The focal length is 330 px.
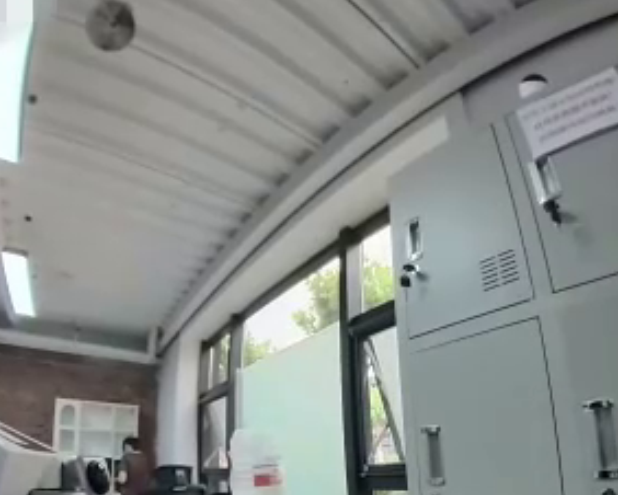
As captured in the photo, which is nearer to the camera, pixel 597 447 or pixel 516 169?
pixel 597 447

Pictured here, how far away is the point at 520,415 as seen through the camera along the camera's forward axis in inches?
14.43

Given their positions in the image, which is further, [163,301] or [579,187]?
[163,301]

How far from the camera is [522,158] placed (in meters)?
0.565

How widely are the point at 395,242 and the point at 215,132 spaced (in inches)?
63.88

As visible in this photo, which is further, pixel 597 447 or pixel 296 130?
pixel 296 130

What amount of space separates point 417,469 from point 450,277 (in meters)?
0.367

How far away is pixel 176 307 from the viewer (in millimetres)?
3780

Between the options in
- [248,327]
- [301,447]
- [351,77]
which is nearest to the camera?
[351,77]

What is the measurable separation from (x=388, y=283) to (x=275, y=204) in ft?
3.053

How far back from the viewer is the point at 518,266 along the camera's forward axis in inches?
18.94

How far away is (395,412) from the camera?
5.070ft

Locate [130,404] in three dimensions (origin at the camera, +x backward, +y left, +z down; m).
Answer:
(-3.523, 2.121, 1.560)

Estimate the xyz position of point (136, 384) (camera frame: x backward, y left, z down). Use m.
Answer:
(-3.681, 2.065, 1.393)

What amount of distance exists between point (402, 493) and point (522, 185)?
1.537 metres

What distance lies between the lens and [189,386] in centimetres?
344.7

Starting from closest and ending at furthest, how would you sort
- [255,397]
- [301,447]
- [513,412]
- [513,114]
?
[513,412], [513,114], [301,447], [255,397]

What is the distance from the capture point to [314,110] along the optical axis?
6.337ft

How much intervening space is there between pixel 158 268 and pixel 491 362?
3.146 meters

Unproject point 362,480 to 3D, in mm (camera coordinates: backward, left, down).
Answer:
(-1434, -214, 1190)

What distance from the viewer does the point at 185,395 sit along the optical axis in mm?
3378

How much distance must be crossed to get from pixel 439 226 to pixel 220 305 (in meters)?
2.783

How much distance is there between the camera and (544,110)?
1.869 ft
